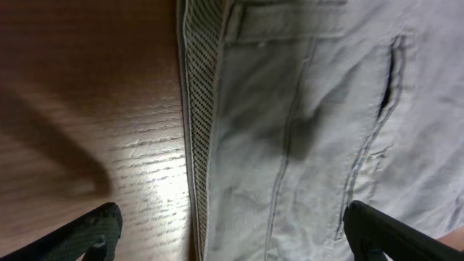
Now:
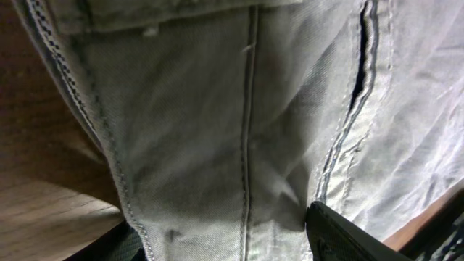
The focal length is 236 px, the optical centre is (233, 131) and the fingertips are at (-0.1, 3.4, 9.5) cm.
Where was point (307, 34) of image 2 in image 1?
[342, 56]
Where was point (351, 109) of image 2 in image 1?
[379, 116]
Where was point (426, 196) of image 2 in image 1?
[451, 218]
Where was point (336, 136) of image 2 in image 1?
[365, 137]
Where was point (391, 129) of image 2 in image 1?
[415, 144]
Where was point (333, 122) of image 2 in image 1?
[358, 121]
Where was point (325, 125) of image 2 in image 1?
[349, 121]
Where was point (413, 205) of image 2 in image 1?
[436, 223]
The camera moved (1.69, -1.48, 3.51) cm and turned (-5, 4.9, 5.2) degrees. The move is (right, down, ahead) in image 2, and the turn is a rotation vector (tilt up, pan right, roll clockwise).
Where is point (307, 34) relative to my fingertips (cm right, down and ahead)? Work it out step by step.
Same point in image 1: (342, 56)
Lens distortion: small
With the camera's turn undone = (342, 56) rotated by (5, -4.9, -5.2) degrees = (314, 27)
Parallax in x = 314 - 307 = 7 px, too small to triangulate
Depth by eye: about 7.7 cm
Right of the camera = (x - centre x) * depth / focal length = (307 - 233) * 7.7 / 236 = 2.4 cm
Down from the camera = (y - centre y) * depth / focal length = (34 - 131) * 7.7 / 236 = -3.2 cm
Offset = (right, down, depth) - fingertips = (2.4, -3.2, 7.7) - (-0.1, 3.4, 9.5) = (2.5, -6.6, -1.8) cm
Is that point where the fingertips would close? no
